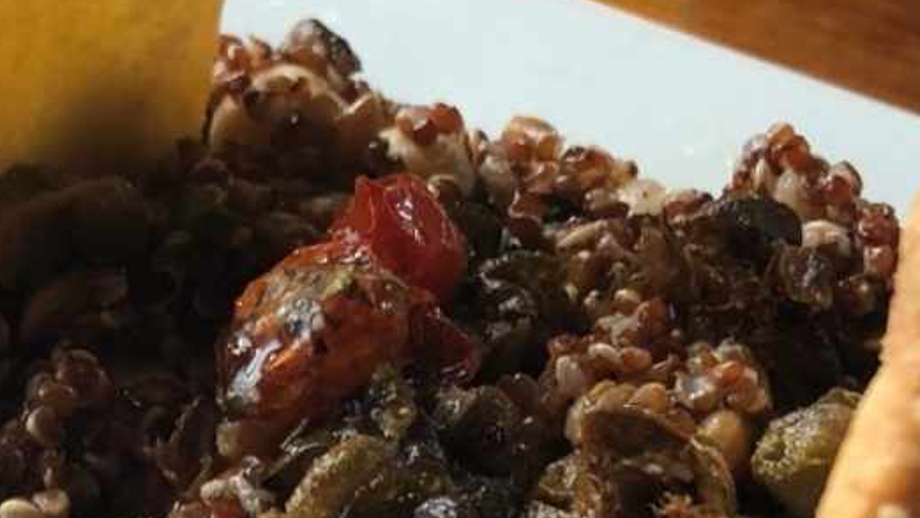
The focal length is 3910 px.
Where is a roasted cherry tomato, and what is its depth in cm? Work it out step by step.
Pixel: (313, 333)
Edge pixels: (218, 402), (392, 271)
Apparent size = √((392 - 218)² + (402 - 271)²) = 218 px
Real size ≈ 1.8 cm
Depth = focal length × real size / apparent size = 3910 × 1.8 / 218 = 32.3 cm
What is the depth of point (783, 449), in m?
0.322
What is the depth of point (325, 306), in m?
0.331
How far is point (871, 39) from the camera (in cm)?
43.9
